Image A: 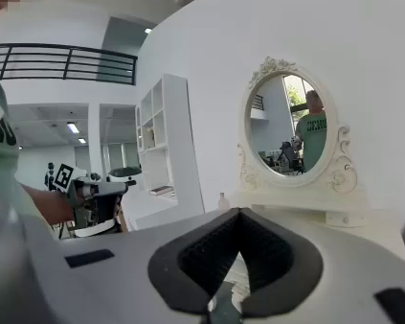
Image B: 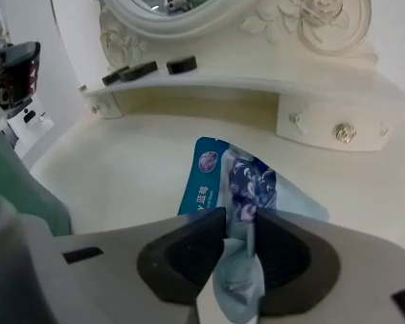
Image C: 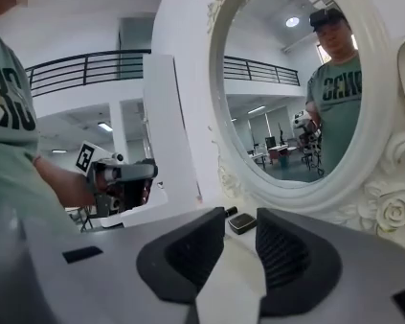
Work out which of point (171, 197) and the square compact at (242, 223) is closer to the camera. The square compact at (242, 223)
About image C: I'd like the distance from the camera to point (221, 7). Approx. 30.4 cm
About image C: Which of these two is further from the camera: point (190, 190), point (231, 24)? Point (190, 190)
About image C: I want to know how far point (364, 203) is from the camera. Approx. 14.2 cm
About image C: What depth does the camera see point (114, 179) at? Approx. 28.0 cm
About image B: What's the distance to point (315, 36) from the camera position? Approx. 12.5 cm
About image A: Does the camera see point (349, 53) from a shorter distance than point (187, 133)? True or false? True
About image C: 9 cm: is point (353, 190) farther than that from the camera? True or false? True
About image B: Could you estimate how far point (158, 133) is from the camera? Approx. 28.3 cm
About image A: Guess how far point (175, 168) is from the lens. Approx. 128.2 cm
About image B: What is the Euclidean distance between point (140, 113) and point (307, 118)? Approx. 37.7 cm
